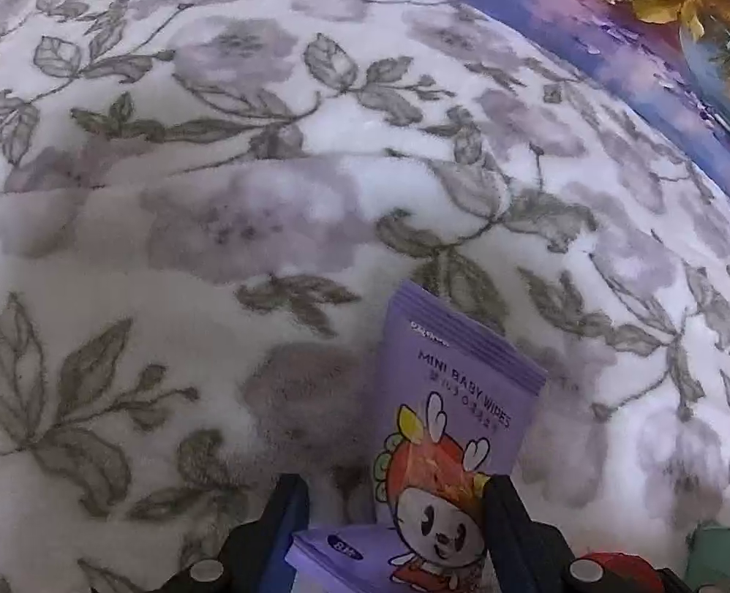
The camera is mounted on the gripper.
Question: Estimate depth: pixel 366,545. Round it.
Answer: 4 inches

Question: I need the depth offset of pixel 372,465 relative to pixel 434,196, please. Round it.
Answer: -2 inches

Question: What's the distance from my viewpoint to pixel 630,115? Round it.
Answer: 11 inches

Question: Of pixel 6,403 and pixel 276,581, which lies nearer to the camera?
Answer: pixel 276,581

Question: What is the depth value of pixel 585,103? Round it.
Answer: 10 inches

